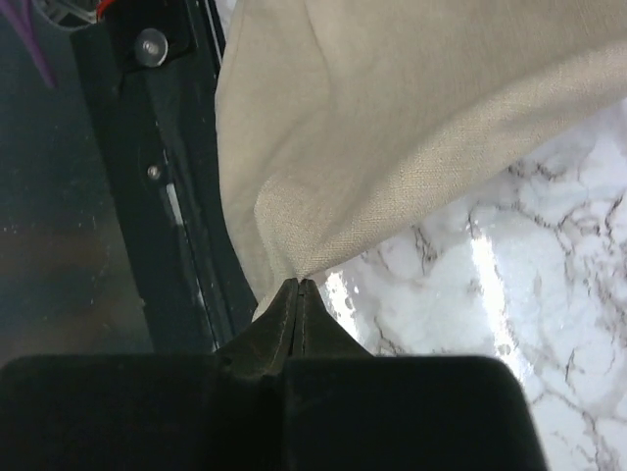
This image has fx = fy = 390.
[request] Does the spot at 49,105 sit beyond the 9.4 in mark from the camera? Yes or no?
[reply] yes
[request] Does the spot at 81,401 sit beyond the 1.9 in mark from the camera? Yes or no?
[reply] no
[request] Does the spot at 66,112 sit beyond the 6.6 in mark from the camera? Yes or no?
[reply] yes
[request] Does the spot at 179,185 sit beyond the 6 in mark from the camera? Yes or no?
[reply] yes
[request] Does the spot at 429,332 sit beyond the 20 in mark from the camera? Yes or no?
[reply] no
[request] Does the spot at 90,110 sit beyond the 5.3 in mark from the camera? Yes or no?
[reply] yes
